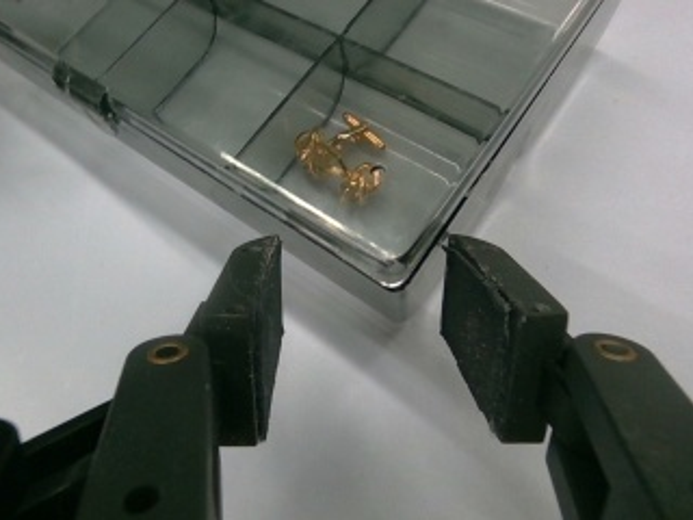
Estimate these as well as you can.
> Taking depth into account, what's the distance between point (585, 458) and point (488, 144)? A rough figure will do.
6cm.
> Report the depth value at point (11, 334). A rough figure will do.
15cm.
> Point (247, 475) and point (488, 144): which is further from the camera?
Point (247, 475).
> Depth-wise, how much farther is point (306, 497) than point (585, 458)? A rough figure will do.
5cm.
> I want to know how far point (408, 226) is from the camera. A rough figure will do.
14cm.
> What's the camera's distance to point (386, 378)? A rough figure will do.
13cm.
